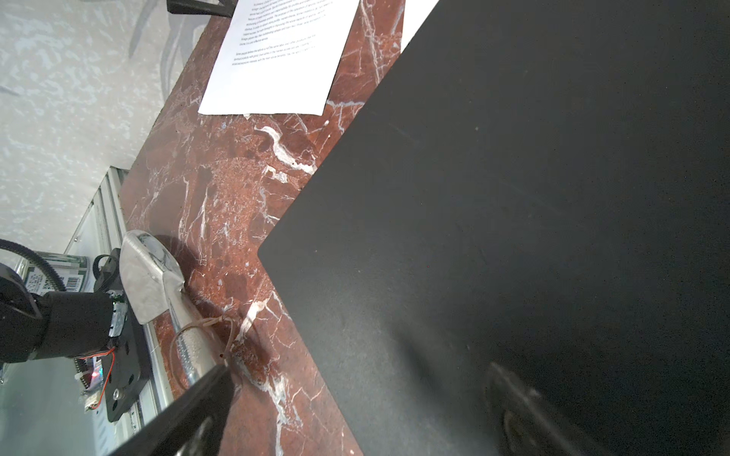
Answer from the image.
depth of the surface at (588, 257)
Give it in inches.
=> 4.3 inches
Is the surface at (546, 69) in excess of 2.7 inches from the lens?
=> Yes
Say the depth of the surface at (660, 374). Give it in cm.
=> 9.2 centimeters
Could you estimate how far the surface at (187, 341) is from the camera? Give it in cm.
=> 19.3 centimeters
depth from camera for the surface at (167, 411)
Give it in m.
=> 0.072 meters
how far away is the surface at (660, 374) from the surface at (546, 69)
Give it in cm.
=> 13.3 centimeters
